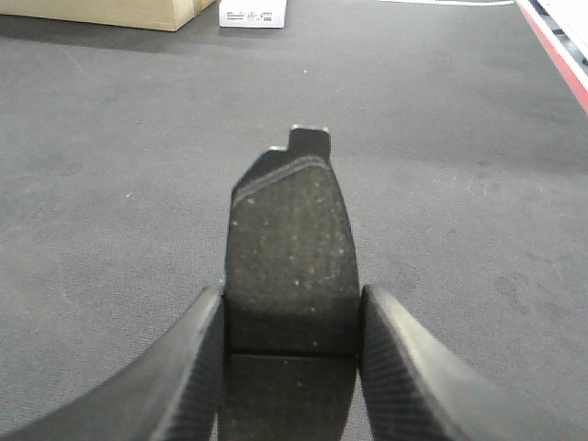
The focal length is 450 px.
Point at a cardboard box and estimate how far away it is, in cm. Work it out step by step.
Location: (235, 13)
Endpoints: (219, 14), (285, 14)
Size in the image = 285 - 219 = 66 px
Real size ~ 13.9 cm
Distance = focal length * real size / size in the image = 450 * 13.9 / 66 = 94.8 cm
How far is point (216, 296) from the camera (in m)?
0.108
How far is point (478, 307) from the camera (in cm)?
41.6
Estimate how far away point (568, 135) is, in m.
0.651
